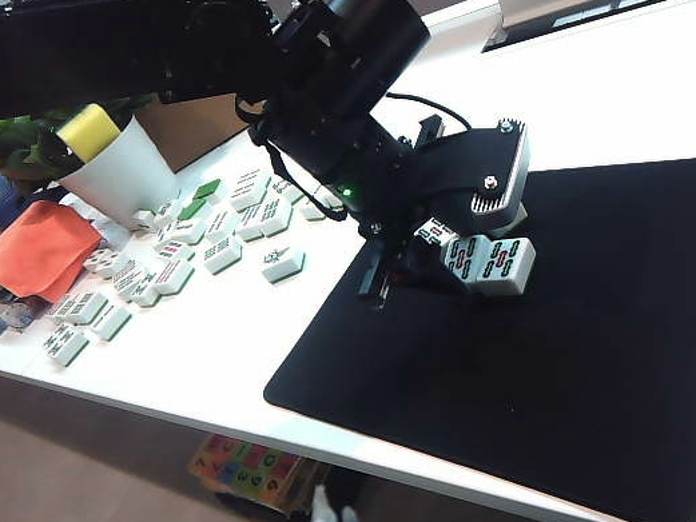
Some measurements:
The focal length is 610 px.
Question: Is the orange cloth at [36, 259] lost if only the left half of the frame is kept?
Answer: no

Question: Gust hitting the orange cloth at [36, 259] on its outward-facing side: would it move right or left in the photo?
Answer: right

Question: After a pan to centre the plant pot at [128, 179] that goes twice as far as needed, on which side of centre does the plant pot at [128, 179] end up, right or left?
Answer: right

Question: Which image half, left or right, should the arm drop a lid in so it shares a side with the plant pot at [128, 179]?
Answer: left

